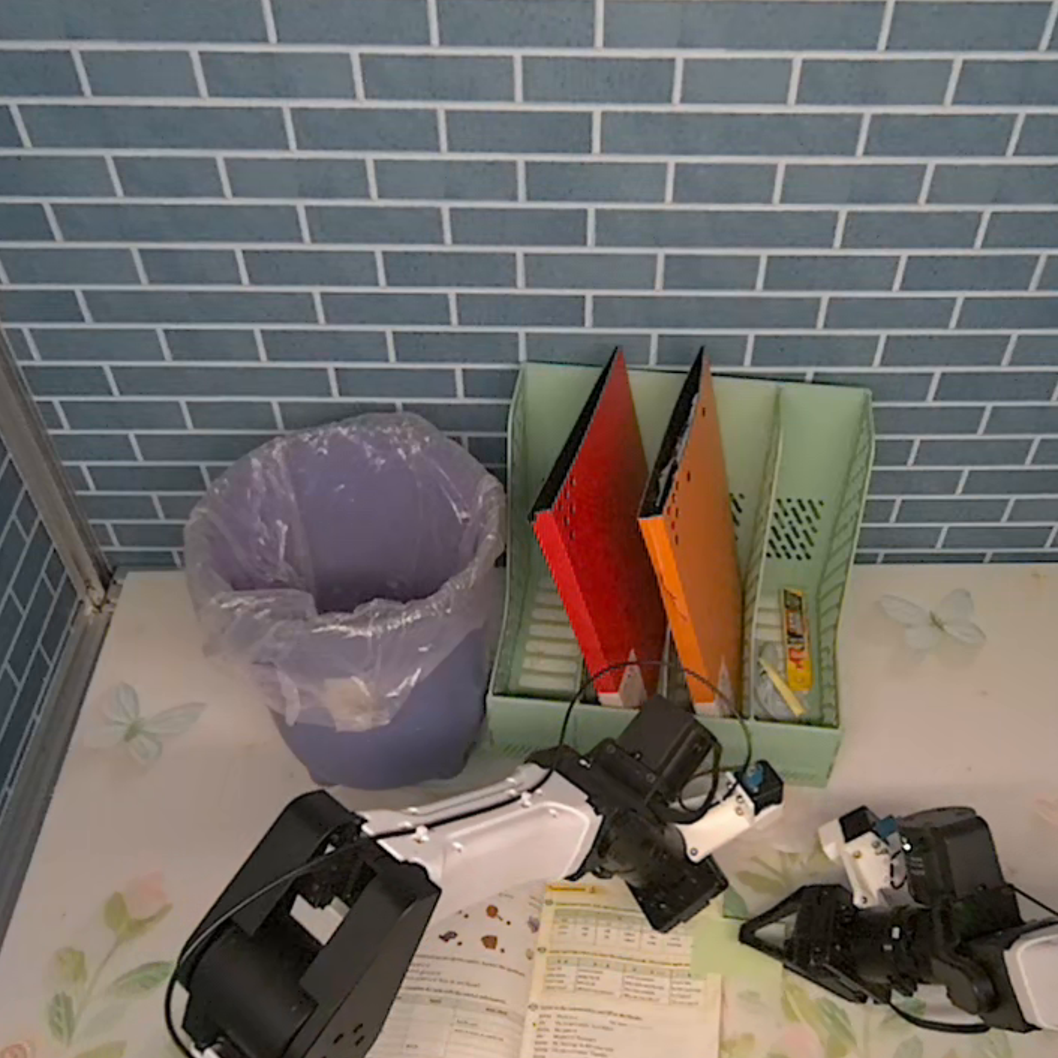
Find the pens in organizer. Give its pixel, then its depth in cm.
(797, 675), 112.9 cm
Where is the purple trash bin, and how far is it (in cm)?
(345, 573), 104.0 cm
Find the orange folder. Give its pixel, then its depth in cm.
(685, 511), 87.9 cm
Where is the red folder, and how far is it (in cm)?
(598, 528), 87.3 cm
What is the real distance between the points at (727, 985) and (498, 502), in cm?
44.4
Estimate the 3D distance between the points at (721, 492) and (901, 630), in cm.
25.9
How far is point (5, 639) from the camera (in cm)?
109.5
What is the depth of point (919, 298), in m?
1.007
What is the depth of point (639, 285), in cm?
99.2
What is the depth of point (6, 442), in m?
1.091
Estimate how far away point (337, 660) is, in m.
0.827
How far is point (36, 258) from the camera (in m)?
0.978
